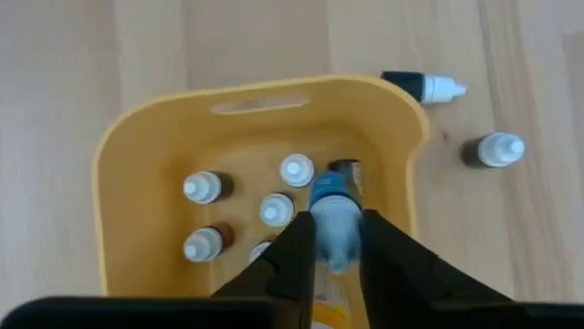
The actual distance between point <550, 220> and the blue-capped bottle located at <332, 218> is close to 18.5 cm.
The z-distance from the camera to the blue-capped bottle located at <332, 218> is 10.0 cm.
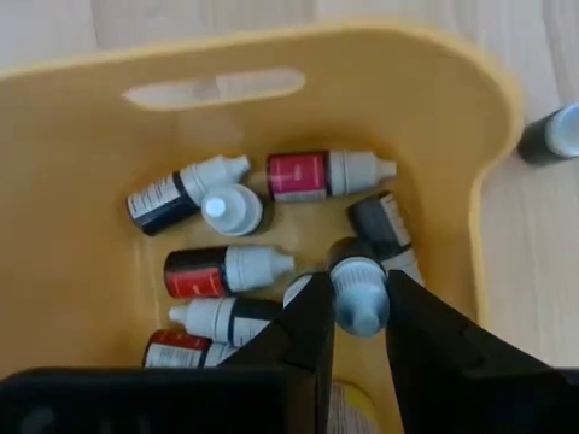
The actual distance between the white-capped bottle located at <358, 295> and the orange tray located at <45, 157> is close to 10.2 cm.
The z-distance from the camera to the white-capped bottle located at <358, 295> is 9.2 cm.
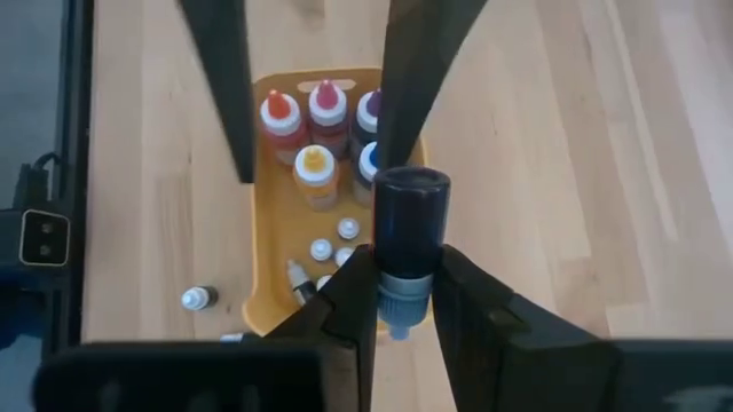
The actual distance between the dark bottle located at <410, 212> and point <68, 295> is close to 36.3 cm.
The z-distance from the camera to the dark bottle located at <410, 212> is 8.7 cm.
